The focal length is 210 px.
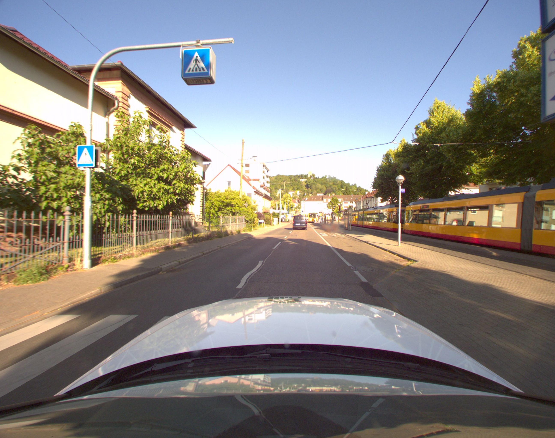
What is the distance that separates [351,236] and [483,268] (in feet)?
39.1

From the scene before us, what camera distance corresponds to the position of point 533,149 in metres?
12.9

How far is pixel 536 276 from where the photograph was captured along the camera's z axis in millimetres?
6139

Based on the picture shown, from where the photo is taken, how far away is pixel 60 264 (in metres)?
5.42

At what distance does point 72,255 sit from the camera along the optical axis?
669 centimetres

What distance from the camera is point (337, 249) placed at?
10.3m

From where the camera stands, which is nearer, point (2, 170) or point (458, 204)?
point (2, 170)

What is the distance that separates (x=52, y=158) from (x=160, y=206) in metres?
3.44

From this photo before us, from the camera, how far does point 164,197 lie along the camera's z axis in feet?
30.3

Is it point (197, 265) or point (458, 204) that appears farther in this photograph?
point (458, 204)

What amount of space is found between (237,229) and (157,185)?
1083cm

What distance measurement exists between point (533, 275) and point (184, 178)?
14588 mm

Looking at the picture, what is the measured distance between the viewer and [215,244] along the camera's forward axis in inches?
483

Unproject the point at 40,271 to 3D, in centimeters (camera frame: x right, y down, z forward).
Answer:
(-564, 124, 487)

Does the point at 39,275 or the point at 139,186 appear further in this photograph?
the point at 139,186

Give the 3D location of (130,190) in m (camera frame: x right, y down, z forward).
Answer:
(-5.74, -1.02, 7.88)

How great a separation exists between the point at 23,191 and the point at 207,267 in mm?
6025

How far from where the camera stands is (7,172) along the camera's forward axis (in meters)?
6.31

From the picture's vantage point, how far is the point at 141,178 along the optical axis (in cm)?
879

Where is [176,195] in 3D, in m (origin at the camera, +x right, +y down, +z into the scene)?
(-5.04, -1.05, 10.00)

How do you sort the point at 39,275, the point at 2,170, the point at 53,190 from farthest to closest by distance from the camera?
1. the point at 2,170
2. the point at 53,190
3. the point at 39,275

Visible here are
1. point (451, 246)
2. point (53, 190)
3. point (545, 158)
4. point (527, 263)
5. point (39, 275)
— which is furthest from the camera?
point (545, 158)

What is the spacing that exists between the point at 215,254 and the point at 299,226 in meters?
18.5
